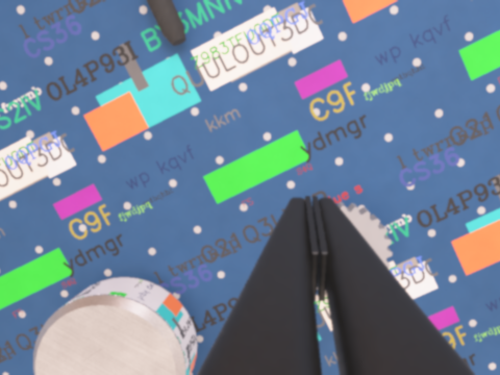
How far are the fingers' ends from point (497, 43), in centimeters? Roughly 16.4 cm
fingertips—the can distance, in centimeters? Roughly 14.0 cm
